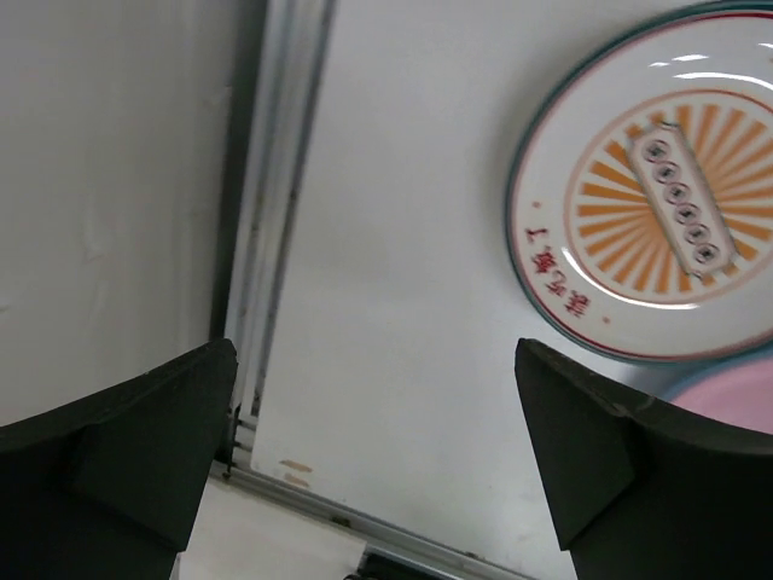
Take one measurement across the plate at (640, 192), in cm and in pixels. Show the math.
Physical size: about 20.2 cm
Edge pixels: (639, 28), (639, 360)
Apparent size = 360 - 28 = 332 px
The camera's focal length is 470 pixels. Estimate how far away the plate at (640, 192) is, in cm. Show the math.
Depth = focal length * physical size / apparent size = 470 * 20.2 / 332 = 28.6 cm
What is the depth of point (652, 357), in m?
0.318
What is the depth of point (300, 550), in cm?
48.4
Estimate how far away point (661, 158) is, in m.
0.275
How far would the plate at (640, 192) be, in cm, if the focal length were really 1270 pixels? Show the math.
Depth = focal length * physical size / apparent size = 1270 * 20.2 / 332 = 77.3 cm
